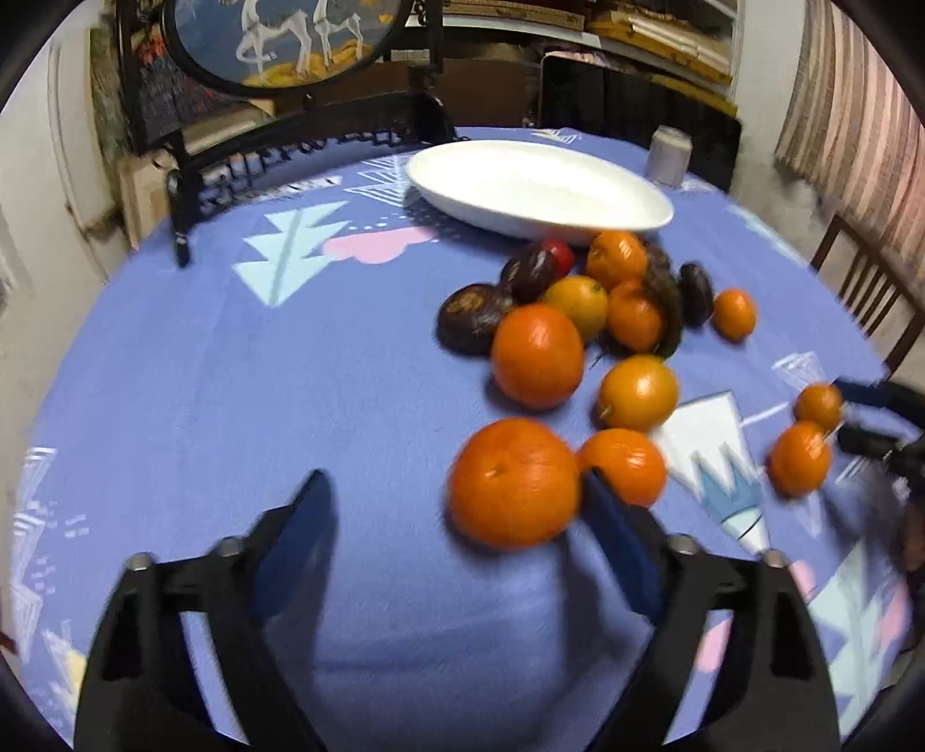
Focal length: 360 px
> hey, quick one: if someone slid the empty white plate located at (537,185) over to the large orange located at (514,483), would it be getting closer to the camera or farther from it?
Closer.
> What depth direction, closer to the camera or farther from it, takes the empty white plate located at (537,185) to the smaller orange located at (626,465)?
Closer.
> In image coordinates, must the large orange located at (514,483) move up or down to reach the empty white plate located at (537,185)?
Up.
